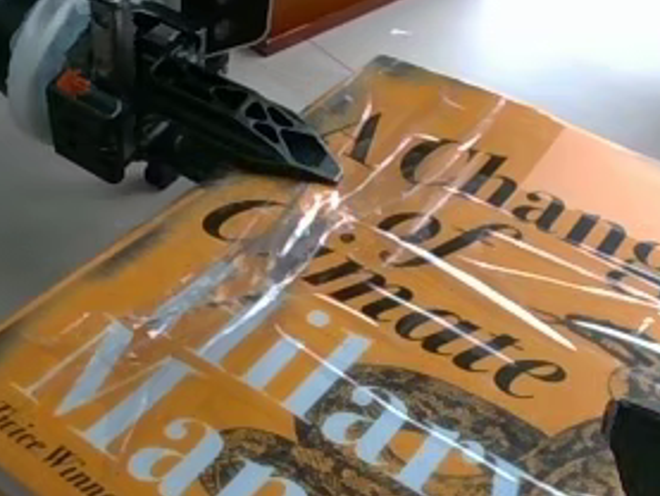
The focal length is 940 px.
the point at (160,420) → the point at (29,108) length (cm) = 14.3
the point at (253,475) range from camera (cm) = 19.1
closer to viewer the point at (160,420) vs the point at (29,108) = point at (160,420)
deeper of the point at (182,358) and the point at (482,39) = point at (482,39)
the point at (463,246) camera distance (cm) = 25.3
